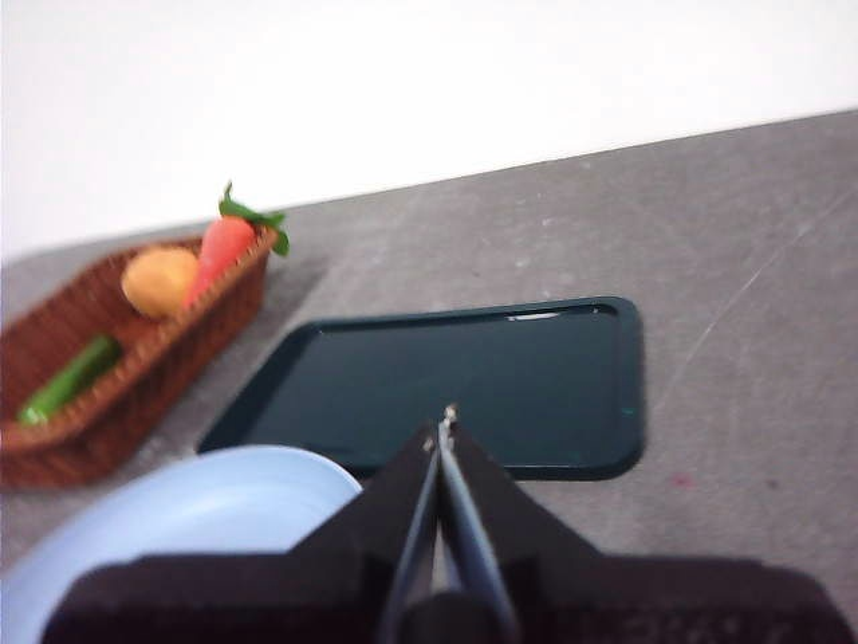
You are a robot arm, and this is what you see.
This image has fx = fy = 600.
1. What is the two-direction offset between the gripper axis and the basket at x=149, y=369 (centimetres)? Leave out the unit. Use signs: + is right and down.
-18.8, 9.9
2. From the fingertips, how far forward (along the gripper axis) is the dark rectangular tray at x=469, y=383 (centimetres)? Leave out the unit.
23.2
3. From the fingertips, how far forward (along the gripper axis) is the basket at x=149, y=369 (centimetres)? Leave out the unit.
25.0
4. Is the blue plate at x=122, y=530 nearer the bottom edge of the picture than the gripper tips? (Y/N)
Y
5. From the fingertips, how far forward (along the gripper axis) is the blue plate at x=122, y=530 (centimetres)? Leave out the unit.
15.9
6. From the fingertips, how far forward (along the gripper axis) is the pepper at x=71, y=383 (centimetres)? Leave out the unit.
28.0
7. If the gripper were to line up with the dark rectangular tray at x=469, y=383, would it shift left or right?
right
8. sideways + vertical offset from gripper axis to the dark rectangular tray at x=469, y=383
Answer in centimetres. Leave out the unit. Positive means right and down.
1.8, 10.1
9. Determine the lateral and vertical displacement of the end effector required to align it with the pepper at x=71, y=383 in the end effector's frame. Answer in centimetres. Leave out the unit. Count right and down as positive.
-26.0, 12.5
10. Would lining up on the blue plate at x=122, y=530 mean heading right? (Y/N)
N
